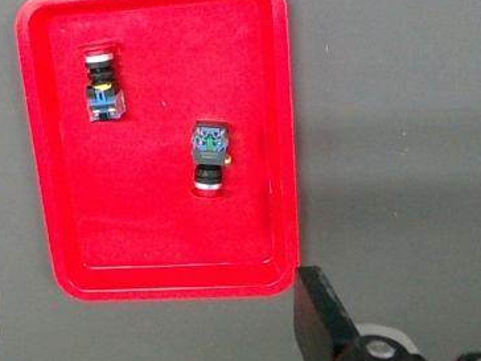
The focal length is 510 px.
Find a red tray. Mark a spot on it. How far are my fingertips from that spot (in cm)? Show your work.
Where the fingertips would meet: pixel (146, 301), depth ~ 16.4 cm
Red tray: pixel (198, 45), depth ~ 51.5 cm
Forward = object depth - fingertip depth = 51.5 - 16.4 = 35.1 cm
Right of the fingertips ~ 3.1 cm
Down from the fingertips ~ -12.4 cm
Total distance = sqrt(forward**2 + right**2 + down**2) = sqrt(35.1**2 + 3.1**2 + (-12.4)**2) = 37.4 cm
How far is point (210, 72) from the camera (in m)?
0.52
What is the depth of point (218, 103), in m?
0.53
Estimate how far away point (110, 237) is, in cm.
57.0
